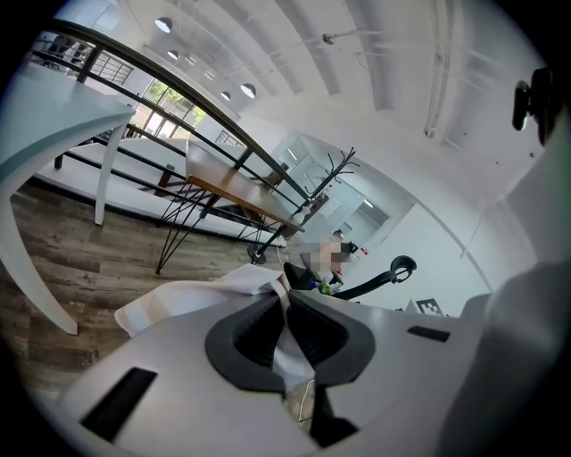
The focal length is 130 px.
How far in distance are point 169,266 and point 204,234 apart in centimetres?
52.9

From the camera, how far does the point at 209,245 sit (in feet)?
3.87

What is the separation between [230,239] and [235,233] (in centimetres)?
8.9

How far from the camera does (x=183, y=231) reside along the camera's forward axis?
1041mm

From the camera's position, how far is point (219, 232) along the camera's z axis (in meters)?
1.34

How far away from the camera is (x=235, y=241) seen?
1.53 meters

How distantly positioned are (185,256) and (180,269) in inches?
4.85

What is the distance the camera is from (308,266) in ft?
3.04

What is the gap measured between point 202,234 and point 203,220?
5.34 inches

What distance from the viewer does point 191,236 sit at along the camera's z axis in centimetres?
108.2

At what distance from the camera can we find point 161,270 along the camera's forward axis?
672 millimetres

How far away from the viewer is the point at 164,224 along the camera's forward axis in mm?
919

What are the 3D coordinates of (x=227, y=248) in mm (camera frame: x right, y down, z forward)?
(-595, 240, 1342)

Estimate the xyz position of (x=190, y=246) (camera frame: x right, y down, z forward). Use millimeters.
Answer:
(-794, 178, 995)
